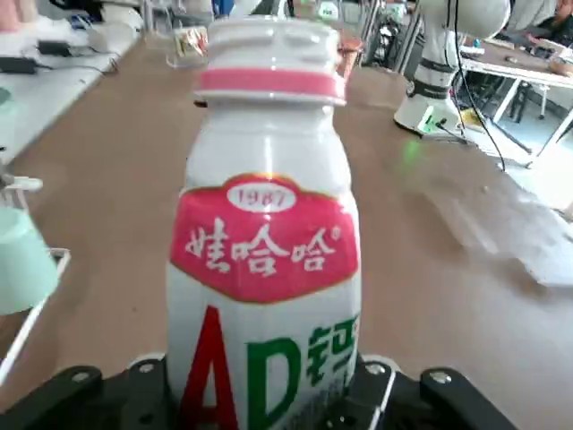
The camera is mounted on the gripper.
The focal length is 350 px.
- Looking at this photo, is the red label located at [264, 237] farther from the camera than the spot at pixel [64, 72]?
= no
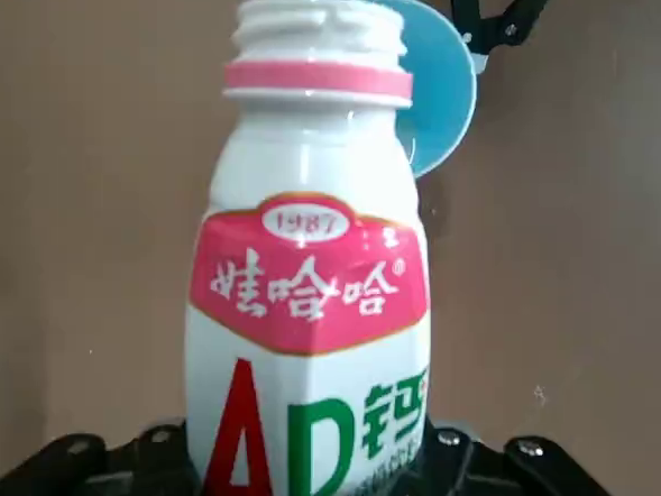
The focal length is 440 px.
- Looking at this photo, is the bottle located at [309, 211] farther from the camera than the spot at pixel [77, 101]?
= no
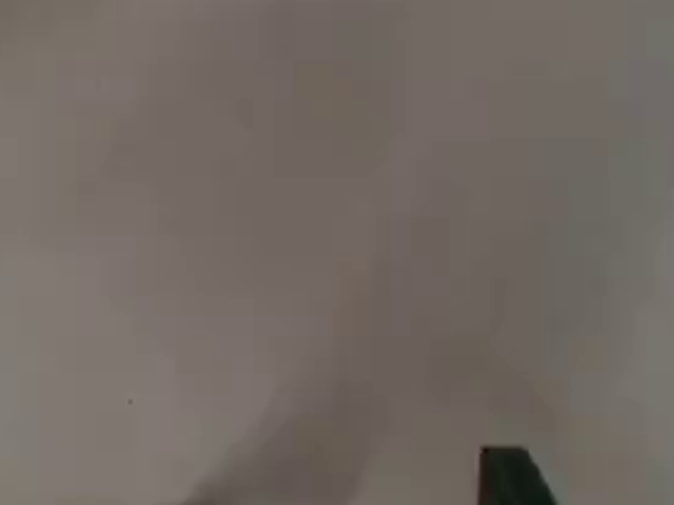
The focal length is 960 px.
- Looking at this photo, is the spot at pixel [87, 230] farther from the camera than the spot at pixel [623, 227]?
= no
